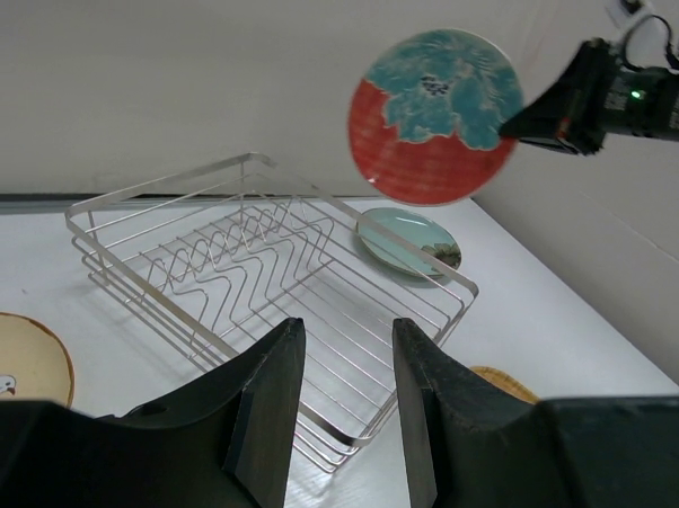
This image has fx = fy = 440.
Input: How far is the bamboo-coloured plate at pixel x=36, y=366 from the end effector fingertips?
(A) 85.4 cm (B) 41.6 cm (C) 360.5 cm (D) 175.5 cm
Output: (B) 41.6 cm
